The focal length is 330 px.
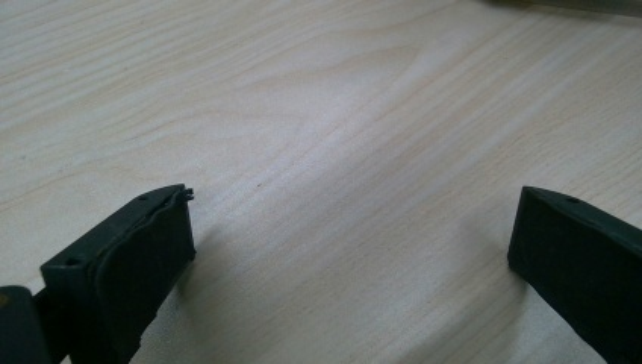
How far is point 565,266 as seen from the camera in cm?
7.0

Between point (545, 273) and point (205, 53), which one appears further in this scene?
point (205, 53)

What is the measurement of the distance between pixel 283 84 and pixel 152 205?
0.072 metres

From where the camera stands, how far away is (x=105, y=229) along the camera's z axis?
0.065 meters

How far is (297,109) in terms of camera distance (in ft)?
0.396

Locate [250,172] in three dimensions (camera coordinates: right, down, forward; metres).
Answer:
(-0.024, -0.003, 0.110)

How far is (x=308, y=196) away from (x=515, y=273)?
2.58 inches

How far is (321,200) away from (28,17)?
0.155m

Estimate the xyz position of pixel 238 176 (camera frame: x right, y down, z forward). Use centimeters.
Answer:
(-2.7, -0.2, 10.9)

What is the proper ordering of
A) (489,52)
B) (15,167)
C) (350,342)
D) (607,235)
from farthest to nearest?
1. (489,52)
2. (15,167)
3. (350,342)
4. (607,235)

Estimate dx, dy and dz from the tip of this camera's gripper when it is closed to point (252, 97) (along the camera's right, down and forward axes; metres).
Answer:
(-0.036, -0.039, 0.010)

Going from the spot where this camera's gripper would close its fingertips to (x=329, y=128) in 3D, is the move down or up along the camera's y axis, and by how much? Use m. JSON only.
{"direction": "up", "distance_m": 0.027}

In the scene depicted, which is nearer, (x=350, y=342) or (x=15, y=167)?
(x=350, y=342)

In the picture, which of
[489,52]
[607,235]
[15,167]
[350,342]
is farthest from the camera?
[489,52]

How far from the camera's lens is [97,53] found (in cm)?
13.4

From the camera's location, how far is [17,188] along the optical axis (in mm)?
108

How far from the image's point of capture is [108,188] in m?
0.108

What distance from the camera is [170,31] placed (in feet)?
0.458

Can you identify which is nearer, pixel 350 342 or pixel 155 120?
pixel 350 342

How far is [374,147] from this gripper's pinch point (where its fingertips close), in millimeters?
21

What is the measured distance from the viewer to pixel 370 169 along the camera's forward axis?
0.362ft

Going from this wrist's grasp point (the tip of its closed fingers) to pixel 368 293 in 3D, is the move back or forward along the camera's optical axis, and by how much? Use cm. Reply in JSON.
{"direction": "back", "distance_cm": 2.0}

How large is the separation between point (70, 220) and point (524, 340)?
0.455 ft

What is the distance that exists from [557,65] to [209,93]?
0.137 meters

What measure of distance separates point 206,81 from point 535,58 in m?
0.131

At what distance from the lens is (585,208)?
0.071m

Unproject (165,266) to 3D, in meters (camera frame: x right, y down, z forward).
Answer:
(-0.035, 0.019, 0.074)
